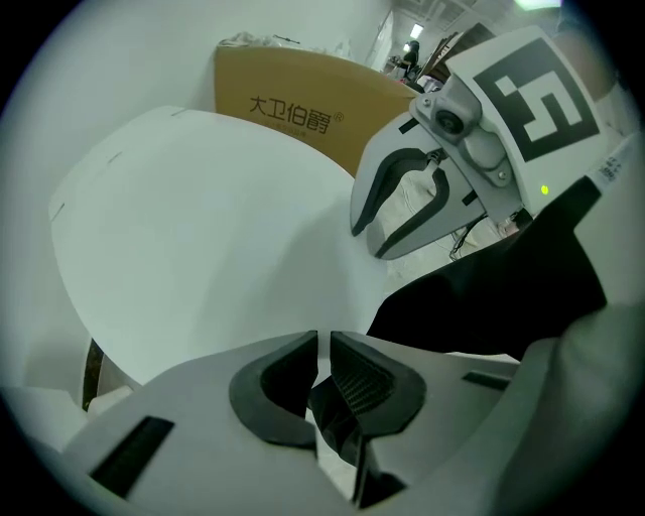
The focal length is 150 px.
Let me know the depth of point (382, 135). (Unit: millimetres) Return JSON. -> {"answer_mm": 101}
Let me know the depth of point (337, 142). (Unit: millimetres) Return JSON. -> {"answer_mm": 479}
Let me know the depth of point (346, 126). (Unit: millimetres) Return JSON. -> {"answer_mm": 422}
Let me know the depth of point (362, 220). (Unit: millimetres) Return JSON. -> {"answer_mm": 143}
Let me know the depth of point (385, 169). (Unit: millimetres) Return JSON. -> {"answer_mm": 116}
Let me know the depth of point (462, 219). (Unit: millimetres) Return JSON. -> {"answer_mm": 92}
